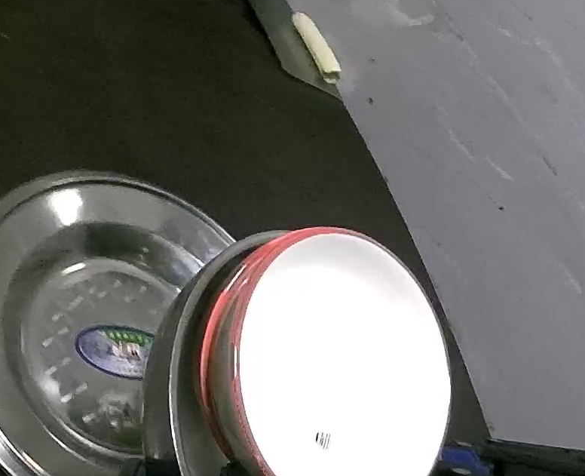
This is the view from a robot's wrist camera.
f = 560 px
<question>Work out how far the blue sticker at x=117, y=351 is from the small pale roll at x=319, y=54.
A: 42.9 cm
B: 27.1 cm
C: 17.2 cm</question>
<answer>A</answer>
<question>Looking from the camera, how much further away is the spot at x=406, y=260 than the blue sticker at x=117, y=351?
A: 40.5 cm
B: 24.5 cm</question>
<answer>B</answer>
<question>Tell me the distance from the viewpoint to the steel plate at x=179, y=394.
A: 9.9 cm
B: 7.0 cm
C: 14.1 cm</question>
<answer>C</answer>
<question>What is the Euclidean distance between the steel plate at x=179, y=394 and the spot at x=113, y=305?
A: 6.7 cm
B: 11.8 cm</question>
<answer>B</answer>
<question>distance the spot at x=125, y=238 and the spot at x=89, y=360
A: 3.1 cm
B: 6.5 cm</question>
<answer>B</answer>
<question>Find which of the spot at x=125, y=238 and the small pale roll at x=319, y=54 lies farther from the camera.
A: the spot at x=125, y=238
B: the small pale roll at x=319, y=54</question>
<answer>B</answer>
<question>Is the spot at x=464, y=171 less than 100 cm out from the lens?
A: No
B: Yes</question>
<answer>B</answer>
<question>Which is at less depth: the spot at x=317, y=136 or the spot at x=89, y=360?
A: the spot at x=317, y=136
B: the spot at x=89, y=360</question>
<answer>B</answer>
